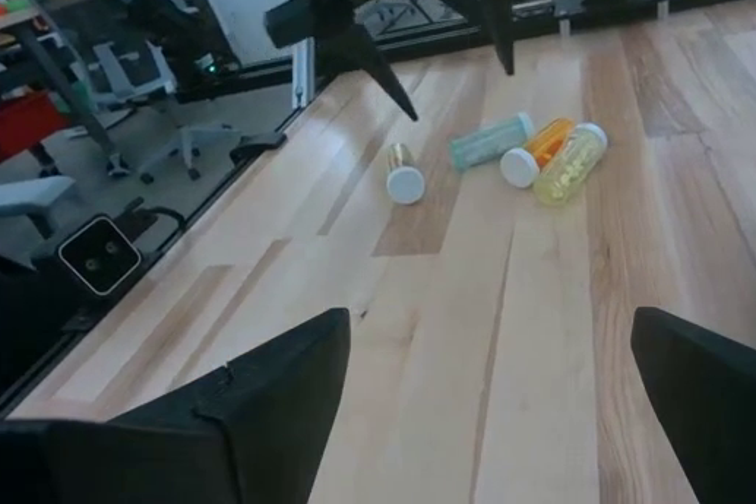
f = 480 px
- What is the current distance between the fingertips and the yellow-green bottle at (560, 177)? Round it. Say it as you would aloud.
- twenty-two centimetres
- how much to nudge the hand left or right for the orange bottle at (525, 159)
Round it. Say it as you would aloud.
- four centimetres right
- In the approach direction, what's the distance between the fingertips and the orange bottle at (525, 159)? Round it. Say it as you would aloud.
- twenty-one centimetres
